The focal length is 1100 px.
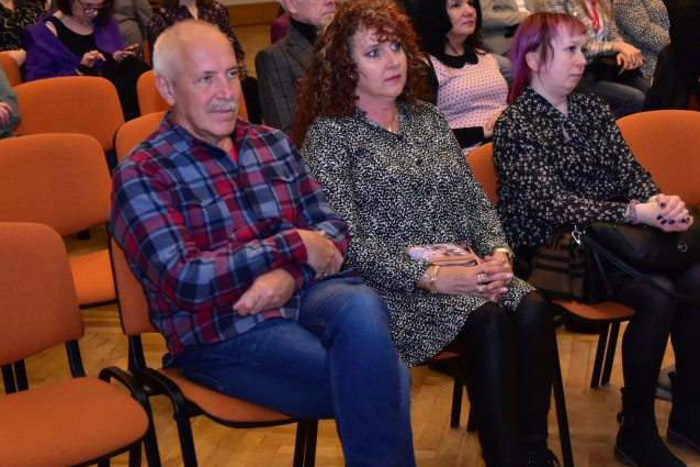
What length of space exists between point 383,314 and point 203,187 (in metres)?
0.48

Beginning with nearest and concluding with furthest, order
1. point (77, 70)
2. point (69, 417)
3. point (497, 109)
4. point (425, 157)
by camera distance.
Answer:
point (69, 417) → point (425, 157) → point (497, 109) → point (77, 70)

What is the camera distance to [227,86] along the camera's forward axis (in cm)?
243

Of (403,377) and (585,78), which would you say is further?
(585,78)

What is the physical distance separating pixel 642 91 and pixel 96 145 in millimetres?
2624

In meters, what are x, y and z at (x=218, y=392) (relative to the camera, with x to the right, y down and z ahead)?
(-0.27, 0.33, 2.33)

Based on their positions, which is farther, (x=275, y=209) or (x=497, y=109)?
(x=497, y=109)

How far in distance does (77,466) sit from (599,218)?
1372 mm

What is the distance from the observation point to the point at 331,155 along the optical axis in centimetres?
264

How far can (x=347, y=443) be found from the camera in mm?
2212

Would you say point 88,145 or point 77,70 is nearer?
point 88,145

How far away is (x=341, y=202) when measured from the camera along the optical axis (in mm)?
2602

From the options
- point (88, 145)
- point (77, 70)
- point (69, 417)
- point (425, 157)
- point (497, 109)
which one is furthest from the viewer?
point (77, 70)

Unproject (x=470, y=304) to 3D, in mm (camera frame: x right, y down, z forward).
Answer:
(272, 161, 2483)

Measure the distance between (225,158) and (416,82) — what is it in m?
0.61

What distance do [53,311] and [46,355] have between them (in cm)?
134

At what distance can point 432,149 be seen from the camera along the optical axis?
272 cm

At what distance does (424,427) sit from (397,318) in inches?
26.5

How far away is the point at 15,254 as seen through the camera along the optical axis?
7.97 feet

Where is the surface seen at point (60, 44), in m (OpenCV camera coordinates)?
(-1.25, -0.82, 4.86)

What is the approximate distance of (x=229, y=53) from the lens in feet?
8.18

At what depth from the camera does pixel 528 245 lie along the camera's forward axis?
287cm

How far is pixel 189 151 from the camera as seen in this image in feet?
7.94
